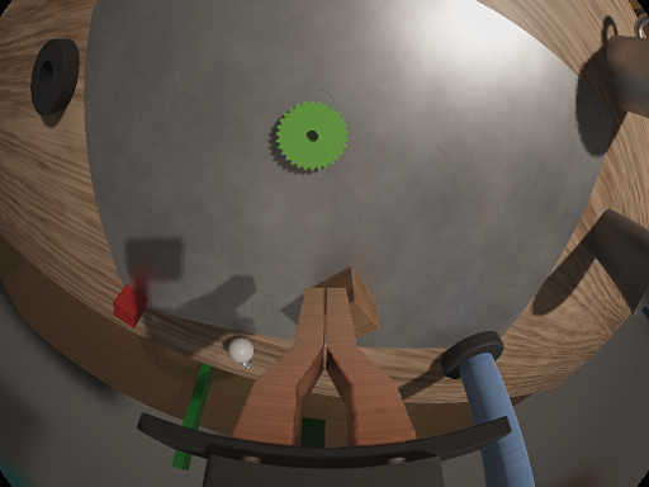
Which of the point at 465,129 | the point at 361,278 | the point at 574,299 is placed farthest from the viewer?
the point at 574,299

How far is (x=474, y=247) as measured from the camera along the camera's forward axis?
0.593 ft

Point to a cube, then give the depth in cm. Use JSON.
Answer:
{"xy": [356, 301], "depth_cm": 16.3}

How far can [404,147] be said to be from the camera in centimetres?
14.1

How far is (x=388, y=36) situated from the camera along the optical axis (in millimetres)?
103

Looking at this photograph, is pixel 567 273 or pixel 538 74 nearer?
pixel 538 74

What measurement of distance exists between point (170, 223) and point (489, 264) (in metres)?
0.279

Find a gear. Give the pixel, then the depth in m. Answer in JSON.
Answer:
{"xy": [312, 121], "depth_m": 0.126}

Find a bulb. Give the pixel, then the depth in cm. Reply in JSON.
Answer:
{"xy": [241, 351], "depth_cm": 22.7}

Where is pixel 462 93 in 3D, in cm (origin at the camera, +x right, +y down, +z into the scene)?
(8.7, -9.5, 11.8)

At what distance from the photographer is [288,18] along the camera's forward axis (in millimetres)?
98

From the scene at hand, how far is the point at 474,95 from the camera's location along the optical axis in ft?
0.386

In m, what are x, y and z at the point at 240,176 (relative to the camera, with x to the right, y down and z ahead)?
(-0.056, -0.044, 0.153)

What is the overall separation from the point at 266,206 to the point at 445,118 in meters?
0.132

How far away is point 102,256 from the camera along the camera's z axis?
194 mm

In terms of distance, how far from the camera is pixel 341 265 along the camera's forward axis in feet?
0.627

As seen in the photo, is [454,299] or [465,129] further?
[454,299]

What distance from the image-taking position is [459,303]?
217 mm

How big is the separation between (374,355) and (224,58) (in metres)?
0.311

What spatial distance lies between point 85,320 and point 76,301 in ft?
0.919
